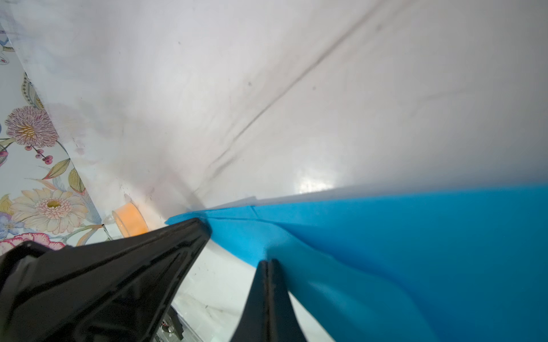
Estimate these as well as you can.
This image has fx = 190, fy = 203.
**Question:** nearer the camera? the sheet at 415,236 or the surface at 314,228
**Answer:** sheet at 415,236

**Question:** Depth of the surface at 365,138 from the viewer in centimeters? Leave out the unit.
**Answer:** 5.0

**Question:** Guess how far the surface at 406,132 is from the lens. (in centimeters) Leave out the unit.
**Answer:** 4.4

